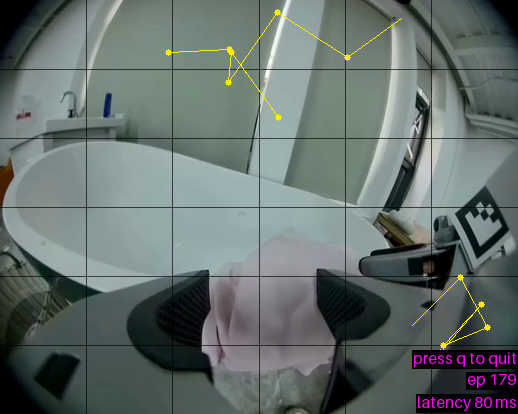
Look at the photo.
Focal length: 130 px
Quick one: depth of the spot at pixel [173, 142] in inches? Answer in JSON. {"estimate_in": 28.8}
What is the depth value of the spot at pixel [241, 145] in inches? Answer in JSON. {"estimate_in": 30.8}
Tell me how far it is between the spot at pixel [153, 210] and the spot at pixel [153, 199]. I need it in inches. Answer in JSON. {"estimate_in": 2.4}
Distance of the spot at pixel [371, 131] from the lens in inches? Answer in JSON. {"estimate_in": 30.8}
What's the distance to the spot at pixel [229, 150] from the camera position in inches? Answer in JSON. {"estimate_in": 31.0}
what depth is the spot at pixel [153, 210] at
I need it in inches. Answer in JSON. {"estimate_in": 23.9}
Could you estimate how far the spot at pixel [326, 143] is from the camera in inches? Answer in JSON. {"estimate_in": 32.4}
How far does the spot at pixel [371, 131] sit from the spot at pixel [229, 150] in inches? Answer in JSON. {"estimate_in": 43.7}
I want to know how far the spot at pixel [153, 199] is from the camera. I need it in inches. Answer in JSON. {"estimate_in": 23.6}
